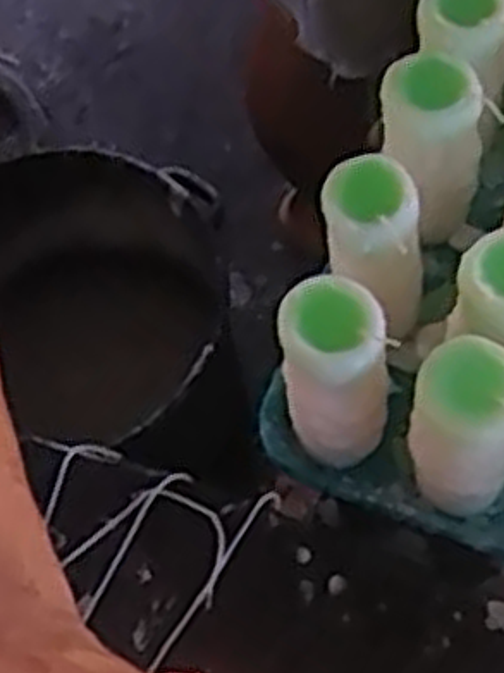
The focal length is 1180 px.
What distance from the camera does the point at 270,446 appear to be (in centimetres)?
64.4

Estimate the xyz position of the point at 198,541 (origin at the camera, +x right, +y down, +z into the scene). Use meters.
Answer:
(-0.025, 0.100, 0.574)

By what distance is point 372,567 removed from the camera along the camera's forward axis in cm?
57.6

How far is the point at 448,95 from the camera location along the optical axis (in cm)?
62.1

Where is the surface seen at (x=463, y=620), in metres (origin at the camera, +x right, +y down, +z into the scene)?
(0.101, 0.135, 0.551)

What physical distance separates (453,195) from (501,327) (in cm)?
12.5

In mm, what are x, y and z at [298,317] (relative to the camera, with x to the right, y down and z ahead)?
(22, -9, 561)

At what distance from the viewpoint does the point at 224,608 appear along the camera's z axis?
22.30 inches

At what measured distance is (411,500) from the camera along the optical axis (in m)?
0.62

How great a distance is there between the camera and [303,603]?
0.57m

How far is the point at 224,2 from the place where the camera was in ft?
6.14

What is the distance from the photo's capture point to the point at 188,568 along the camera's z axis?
0.58 metres

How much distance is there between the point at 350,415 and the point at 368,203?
0.11 metres

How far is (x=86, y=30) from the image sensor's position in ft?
6.02
